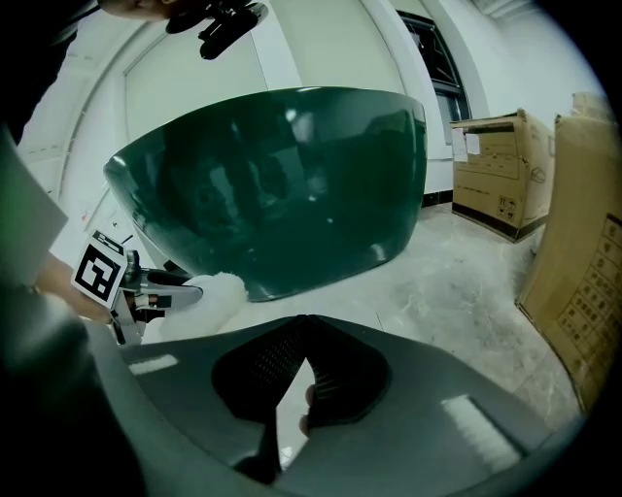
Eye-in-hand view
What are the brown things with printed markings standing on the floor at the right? Cardboard boxes
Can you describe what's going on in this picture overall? A wide-angle camera on a gripper looks out over a room with a pale, marble-like floor and light walls. A big glossy tub fills the middle of the view, and a second gripper on the left holds something white and fluffy beside it. Cardboard boxes stand on the right.
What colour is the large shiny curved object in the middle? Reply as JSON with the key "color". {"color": "dark green"}
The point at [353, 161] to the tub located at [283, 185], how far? 15.5 cm
